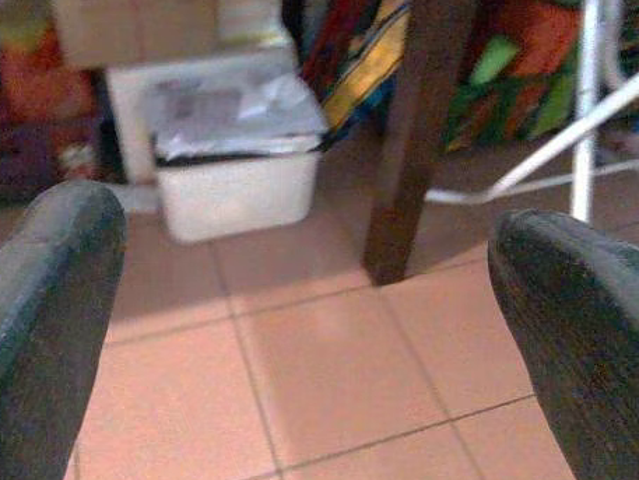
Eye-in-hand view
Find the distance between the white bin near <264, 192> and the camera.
106.1 centimeters
